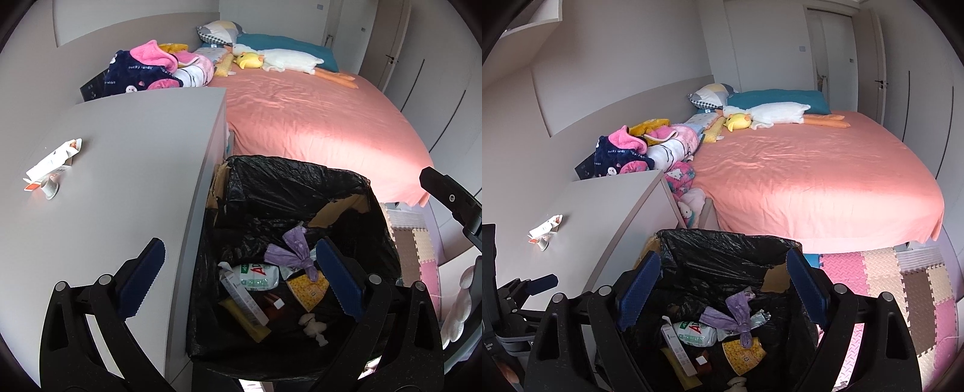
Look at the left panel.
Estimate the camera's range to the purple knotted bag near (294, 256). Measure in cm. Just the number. 41.1
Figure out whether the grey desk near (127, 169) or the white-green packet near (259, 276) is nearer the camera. grey desk
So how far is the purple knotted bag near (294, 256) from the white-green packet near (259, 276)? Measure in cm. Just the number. 9.4
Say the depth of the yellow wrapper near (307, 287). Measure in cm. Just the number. 37.7
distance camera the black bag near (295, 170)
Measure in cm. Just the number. 35.7
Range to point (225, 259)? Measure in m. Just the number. 0.418
